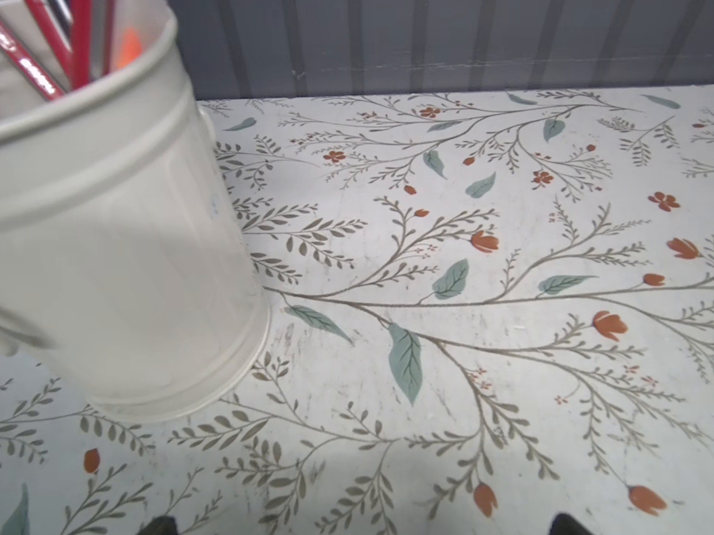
How far does the pen cup sit to either side of the jaws? Measure in centimeters. left by 7.4
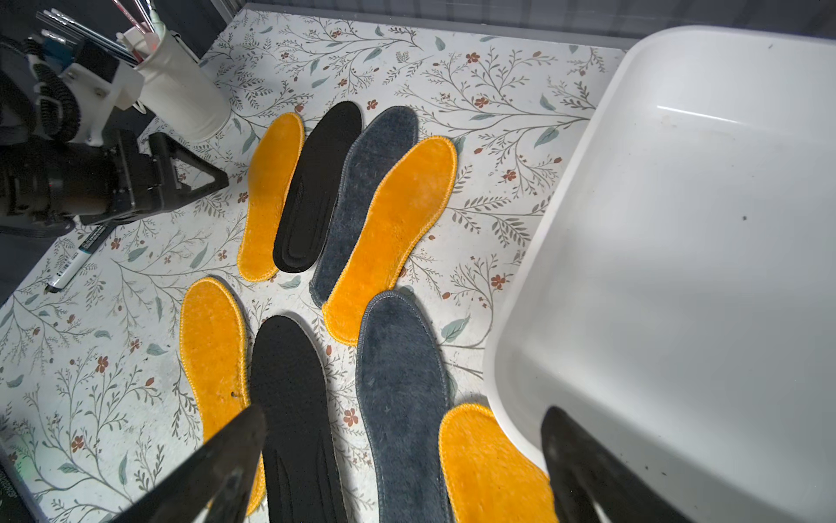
How far does the black insole at (315,184) sit to either side of the jaws? Measure in centimeters. left by 11.6
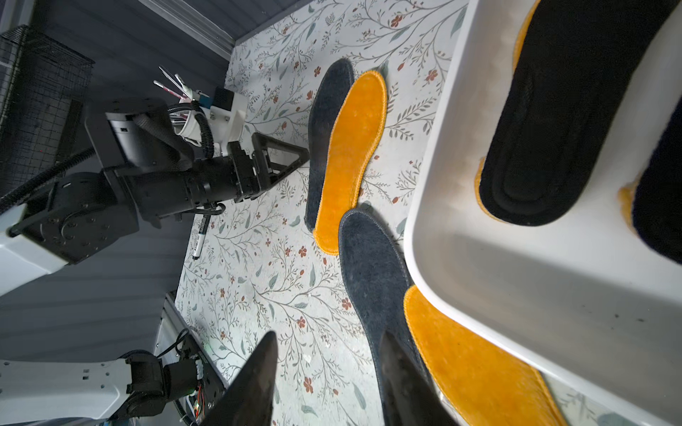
How far does the black insole at (588,39) sit to either side of the jaws? Measure in centimeters. right by 19.3
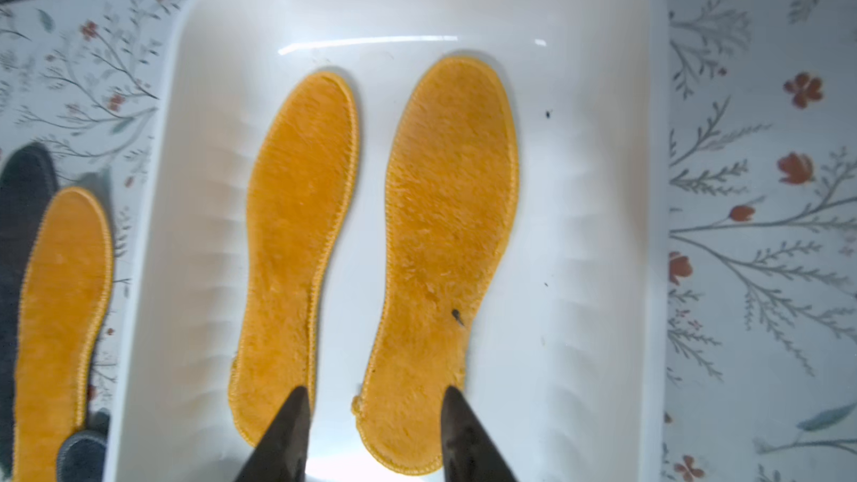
How far does the orange insole at (69,277) sit to either side of the jaws? Measure in centimeters. left by 24.8
